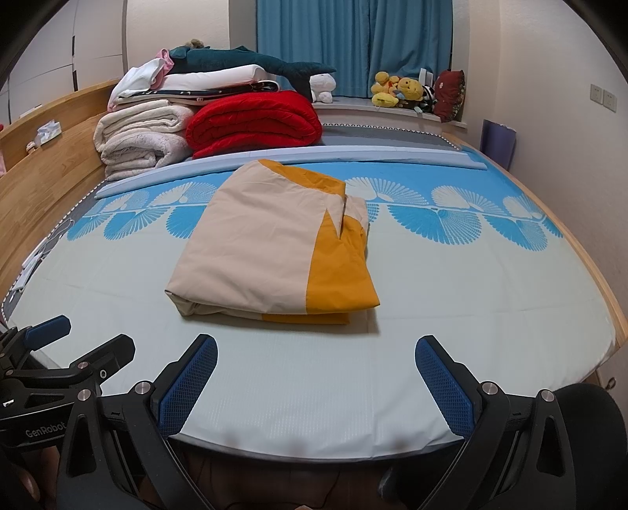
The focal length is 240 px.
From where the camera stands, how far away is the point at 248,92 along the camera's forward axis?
2.614ft

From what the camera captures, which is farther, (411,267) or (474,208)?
(474,208)

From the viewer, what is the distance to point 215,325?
13.33 inches

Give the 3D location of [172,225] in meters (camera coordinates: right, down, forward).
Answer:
(-0.368, -0.106, 0.543)

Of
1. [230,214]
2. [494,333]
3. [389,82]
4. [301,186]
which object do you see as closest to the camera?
[494,333]

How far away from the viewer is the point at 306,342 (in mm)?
320

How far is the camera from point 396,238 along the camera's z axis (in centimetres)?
48.6

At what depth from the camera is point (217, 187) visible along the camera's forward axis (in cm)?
69.1

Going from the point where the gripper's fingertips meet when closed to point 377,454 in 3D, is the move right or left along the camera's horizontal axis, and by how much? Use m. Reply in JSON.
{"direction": "right", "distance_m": 0.071}

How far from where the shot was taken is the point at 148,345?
11.90 inches

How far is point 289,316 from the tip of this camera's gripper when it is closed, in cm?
21.0

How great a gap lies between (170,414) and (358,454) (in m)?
0.24

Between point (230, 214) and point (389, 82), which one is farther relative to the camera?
point (389, 82)

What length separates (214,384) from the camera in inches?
10.64

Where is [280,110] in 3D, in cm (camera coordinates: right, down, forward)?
(-13.1, -58.7, 77.2)

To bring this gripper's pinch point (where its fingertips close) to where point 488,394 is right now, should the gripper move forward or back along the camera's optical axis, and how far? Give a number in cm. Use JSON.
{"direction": "back", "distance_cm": 6.6}

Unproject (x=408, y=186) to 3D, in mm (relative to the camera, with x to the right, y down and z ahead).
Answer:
(284, -245, 672)

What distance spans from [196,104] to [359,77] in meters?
1.40

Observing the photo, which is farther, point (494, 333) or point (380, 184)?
point (380, 184)

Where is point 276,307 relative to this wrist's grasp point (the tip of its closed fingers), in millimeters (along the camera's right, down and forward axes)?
(-50, 16, 173)

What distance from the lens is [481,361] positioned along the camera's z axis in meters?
0.28

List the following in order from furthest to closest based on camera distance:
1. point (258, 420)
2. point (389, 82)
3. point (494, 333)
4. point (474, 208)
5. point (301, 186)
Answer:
1. point (389, 82)
2. point (474, 208)
3. point (301, 186)
4. point (494, 333)
5. point (258, 420)

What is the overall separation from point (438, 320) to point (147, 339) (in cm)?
46.4

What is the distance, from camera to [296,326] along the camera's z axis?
339mm

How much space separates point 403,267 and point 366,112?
119.8 cm

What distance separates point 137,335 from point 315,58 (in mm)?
2127

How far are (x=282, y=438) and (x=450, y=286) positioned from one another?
359 mm
